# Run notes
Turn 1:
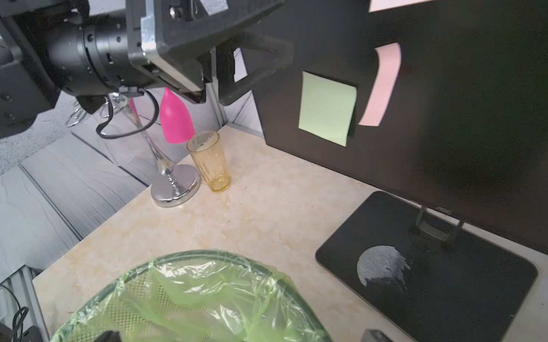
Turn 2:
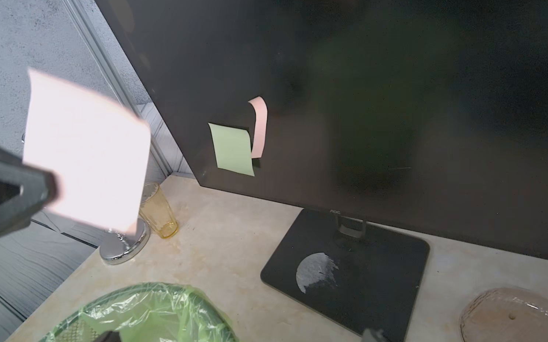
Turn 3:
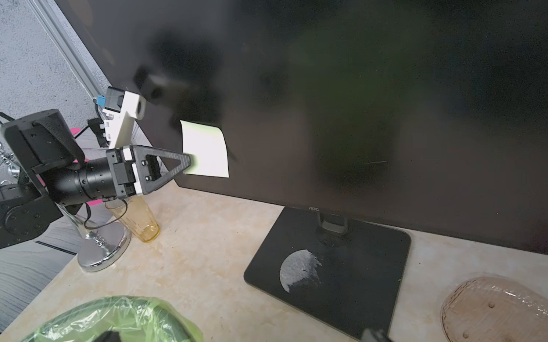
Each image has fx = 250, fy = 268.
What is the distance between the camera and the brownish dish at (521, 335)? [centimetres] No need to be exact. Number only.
34

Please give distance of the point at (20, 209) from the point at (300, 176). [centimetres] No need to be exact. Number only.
35

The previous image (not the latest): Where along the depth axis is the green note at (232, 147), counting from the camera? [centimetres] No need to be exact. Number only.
38

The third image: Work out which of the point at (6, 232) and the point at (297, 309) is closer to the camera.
point at (6, 232)

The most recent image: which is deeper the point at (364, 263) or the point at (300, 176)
point at (364, 263)

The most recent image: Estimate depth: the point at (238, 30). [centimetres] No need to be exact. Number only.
23

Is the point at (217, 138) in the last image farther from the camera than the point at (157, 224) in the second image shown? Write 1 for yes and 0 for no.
0

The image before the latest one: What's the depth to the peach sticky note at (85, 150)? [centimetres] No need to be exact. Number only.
13

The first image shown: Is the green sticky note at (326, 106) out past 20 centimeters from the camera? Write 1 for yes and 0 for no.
1

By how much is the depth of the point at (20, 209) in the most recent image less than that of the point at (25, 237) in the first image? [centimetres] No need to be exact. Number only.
28

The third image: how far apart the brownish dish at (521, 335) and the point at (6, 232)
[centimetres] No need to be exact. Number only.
65

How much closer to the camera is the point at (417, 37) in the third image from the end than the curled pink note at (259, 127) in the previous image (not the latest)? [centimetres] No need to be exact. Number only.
10

